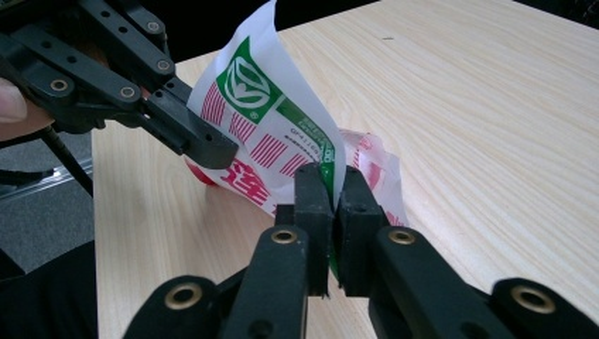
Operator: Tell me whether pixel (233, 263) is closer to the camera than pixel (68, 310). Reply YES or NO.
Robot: YES
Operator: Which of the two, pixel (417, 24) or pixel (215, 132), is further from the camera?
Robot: pixel (417, 24)
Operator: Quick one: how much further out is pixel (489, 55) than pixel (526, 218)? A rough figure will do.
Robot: 0.14m
